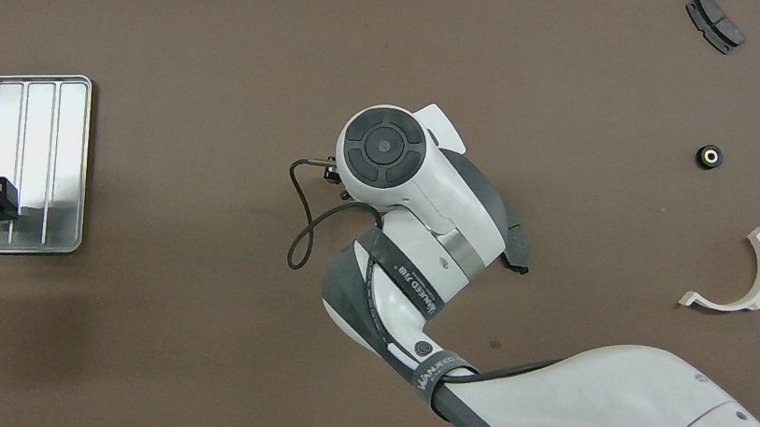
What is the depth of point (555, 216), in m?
0.871
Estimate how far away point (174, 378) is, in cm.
84.4
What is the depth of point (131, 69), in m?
0.892
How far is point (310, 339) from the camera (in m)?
0.850
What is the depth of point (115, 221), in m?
0.859
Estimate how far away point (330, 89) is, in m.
0.895
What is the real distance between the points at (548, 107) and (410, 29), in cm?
22.2
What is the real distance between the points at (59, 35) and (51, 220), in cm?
25.9
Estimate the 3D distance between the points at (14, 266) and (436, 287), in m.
0.615
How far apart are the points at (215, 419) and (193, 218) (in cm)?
26.3
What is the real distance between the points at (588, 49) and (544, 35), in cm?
6.4
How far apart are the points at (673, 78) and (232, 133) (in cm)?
62.0
